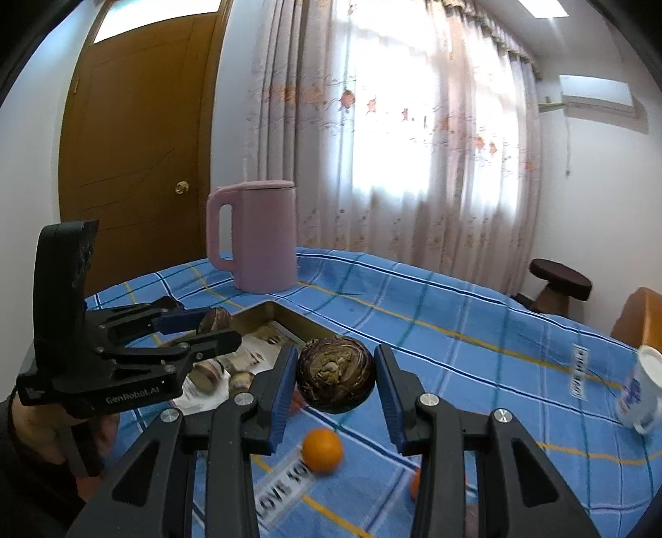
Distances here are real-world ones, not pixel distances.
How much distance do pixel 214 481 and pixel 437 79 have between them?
166.0 cm

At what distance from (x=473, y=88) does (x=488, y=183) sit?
0.697 metres

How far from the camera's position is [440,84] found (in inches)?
39.43

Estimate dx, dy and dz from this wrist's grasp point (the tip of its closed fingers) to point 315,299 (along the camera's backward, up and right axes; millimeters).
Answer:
(-344, 9, -34)

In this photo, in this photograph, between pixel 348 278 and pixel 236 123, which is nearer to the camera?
pixel 348 278

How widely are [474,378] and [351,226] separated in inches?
40.11

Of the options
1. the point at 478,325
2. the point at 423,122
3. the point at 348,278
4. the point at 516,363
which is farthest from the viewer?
the point at 423,122

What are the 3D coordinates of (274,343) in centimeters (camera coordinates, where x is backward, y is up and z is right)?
(-34.3, -8.2, -8.3)

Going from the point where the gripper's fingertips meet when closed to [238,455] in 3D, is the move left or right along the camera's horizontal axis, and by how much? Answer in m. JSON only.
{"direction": "left", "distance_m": 0.026}

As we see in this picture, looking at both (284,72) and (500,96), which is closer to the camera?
(284,72)

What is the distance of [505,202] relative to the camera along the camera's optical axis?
1.609 m

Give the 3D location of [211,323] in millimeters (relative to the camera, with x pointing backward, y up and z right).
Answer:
(-175, -29, -92)

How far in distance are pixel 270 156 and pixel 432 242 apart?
0.998 meters

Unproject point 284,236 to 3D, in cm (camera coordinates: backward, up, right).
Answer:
(-47.6, 9.2, -9.5)

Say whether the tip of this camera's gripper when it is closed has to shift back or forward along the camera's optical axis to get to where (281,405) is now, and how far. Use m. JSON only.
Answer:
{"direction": "back", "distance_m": 0.047}

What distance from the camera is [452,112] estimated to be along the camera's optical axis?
1085mm

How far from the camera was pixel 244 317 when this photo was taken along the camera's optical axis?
13.40 inches

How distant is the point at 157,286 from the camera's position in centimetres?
43.5

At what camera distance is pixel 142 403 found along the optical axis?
0.094 metres

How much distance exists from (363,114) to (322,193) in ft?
1.461

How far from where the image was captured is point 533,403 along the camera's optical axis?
0.729 feet

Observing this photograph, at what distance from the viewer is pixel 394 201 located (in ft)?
4.111

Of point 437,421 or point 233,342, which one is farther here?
point 233,342

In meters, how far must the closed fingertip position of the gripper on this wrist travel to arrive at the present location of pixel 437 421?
0.071

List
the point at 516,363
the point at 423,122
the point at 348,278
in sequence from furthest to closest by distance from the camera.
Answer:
the point at 423,122 → the point at 348,278 → the point at 516,363

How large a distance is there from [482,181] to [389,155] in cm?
78.7

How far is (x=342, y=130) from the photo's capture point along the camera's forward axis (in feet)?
3.282
